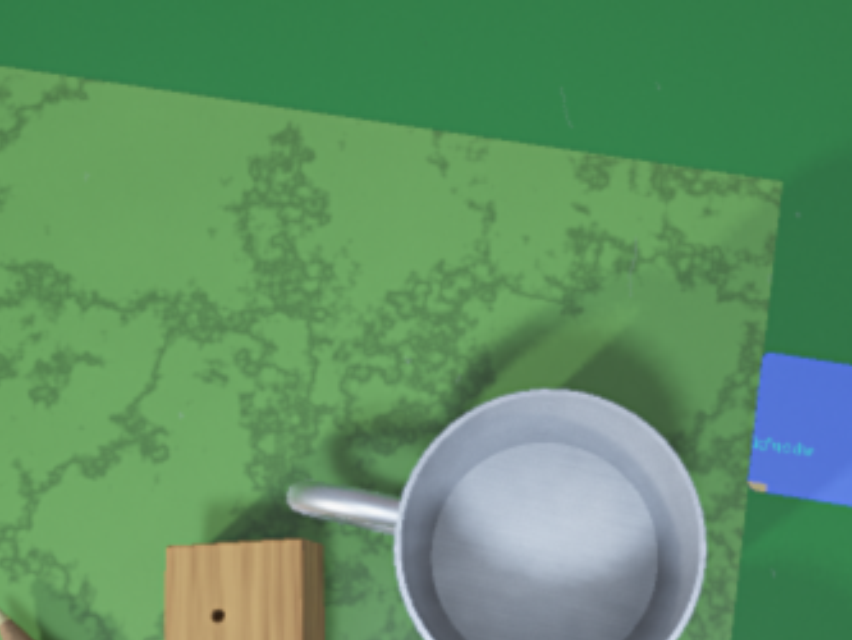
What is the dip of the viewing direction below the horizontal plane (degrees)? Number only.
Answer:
73
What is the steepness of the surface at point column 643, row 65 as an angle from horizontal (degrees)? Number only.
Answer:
0
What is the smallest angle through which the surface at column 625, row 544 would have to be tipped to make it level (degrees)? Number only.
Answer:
0
